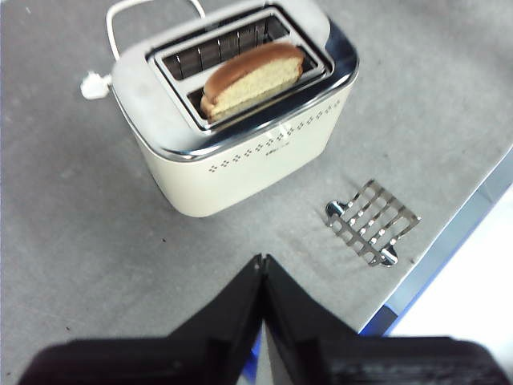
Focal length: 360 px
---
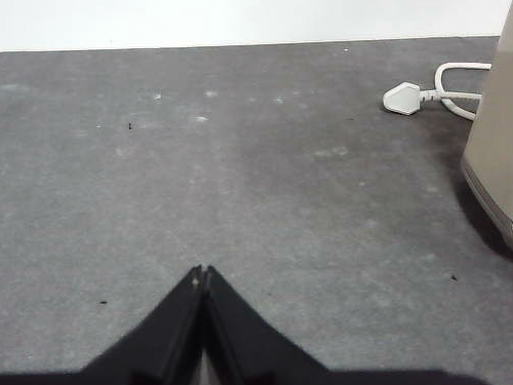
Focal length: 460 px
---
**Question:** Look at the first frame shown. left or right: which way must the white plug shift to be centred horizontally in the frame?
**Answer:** Right

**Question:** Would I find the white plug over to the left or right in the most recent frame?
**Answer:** Right

